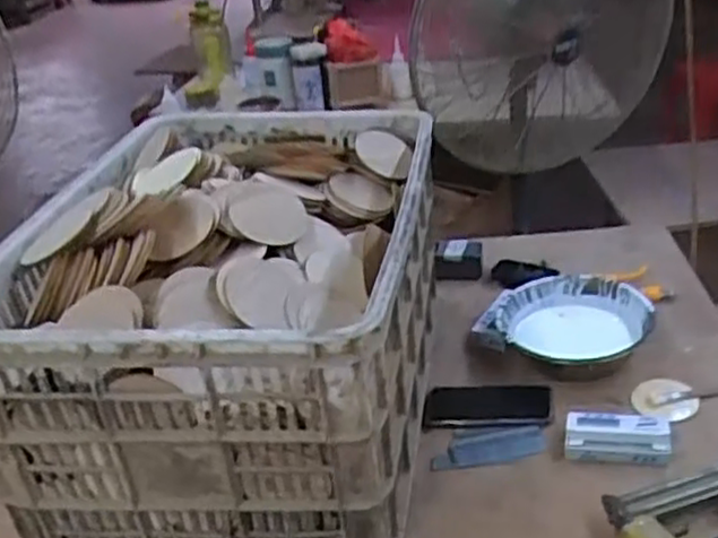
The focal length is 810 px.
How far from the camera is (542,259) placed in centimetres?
130.0

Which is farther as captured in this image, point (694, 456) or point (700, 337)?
point (700, 337)

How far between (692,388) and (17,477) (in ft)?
2.48

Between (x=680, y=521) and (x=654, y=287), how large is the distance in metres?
0.45

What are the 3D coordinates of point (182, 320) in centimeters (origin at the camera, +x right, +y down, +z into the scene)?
(-16.3, 5.0, 80.0)

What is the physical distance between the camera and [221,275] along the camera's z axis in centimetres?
80.8

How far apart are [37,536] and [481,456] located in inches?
18.56

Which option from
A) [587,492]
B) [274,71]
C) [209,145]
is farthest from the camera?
[274,71]

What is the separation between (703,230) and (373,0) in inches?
49.48

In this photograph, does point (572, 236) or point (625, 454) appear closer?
point (625, 454)

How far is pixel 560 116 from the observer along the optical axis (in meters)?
1.70

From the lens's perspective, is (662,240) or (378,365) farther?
(662,240)

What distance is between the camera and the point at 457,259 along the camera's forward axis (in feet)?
4.10

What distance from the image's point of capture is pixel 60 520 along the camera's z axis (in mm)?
842

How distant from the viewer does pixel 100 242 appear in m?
0.84

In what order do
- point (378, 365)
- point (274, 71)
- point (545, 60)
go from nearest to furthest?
point (378, 365) < point (545, 60) < point (274, 71)

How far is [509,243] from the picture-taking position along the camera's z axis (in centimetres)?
129.2

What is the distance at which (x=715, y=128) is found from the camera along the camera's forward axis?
2.53 meters

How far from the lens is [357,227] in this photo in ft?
3.18

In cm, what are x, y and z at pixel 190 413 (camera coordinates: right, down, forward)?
(-14.8, 13.0, 75.3)

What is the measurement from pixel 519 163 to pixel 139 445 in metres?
0.93

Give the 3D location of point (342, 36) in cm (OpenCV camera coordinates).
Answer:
(-3.0, -48.7, 174.4)

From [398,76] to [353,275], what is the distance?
1.10m
